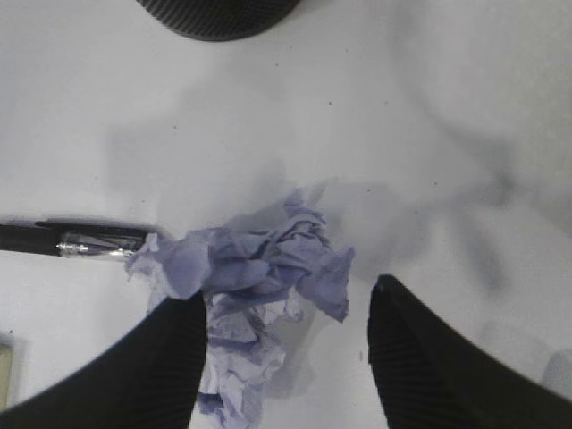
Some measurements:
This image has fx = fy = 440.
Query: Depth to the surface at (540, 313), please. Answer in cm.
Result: 16.2 centimeters
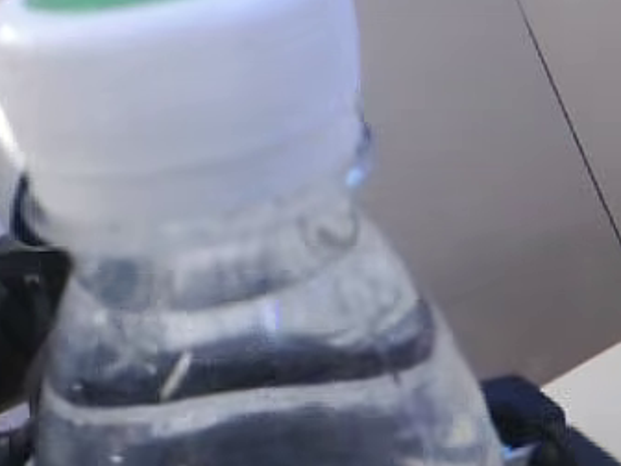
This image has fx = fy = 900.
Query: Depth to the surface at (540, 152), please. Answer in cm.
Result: 125.2 centimeters
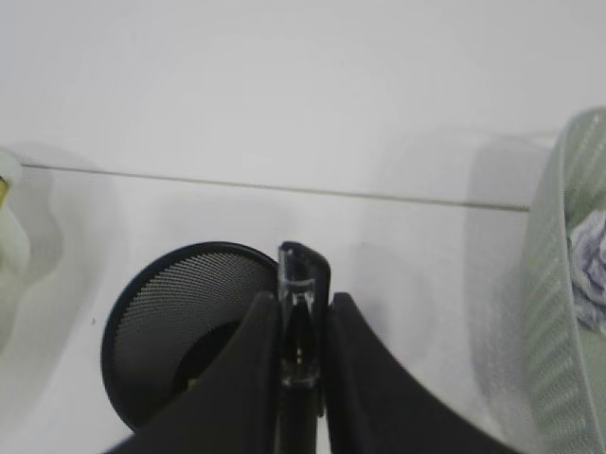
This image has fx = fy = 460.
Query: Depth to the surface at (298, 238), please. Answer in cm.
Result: 33.1 centimeters
